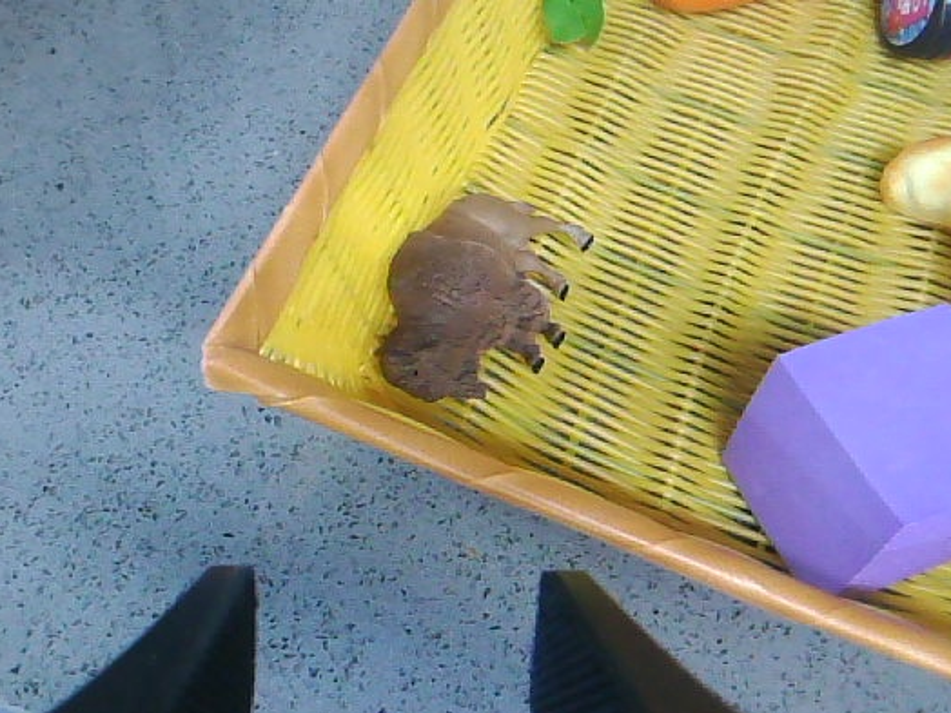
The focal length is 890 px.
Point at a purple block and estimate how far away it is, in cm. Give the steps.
Pixel: (857, 443)
Opposite edges: (833, 337), (912, 574)
Span in the image = sqrt((912 - 833)**2 + (574 - 337)**2) = 250 px
True span ~ 7.4 cm
Depth = focal length * true span / span in the image = 890 * 7.4 / 250 = 26.3 cm
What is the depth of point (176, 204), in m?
0.345
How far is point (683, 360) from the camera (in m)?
0.321
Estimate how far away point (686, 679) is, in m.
0.087
